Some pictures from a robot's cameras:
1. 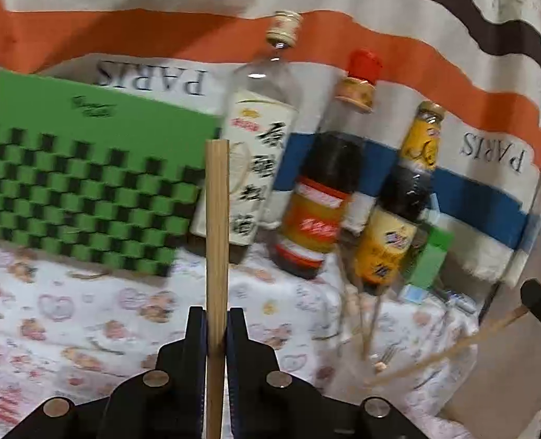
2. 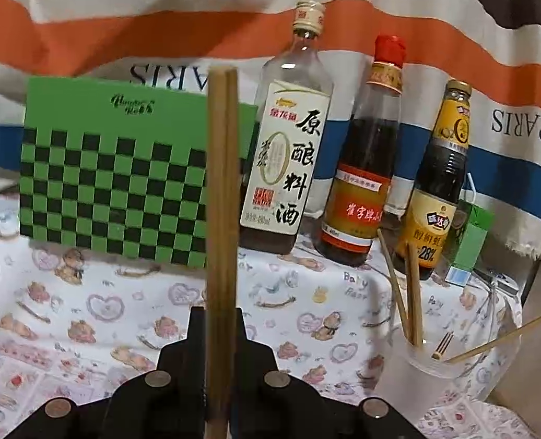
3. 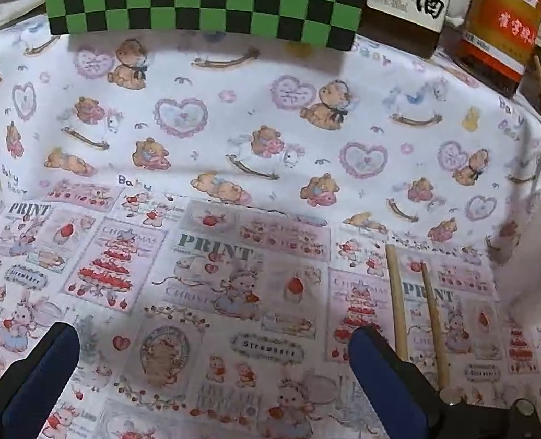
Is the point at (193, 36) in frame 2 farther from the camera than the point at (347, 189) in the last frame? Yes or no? yes
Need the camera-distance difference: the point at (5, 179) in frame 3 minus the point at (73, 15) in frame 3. 102 mm
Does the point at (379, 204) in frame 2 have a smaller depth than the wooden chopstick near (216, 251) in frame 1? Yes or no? no
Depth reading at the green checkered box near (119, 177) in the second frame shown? 213 mm
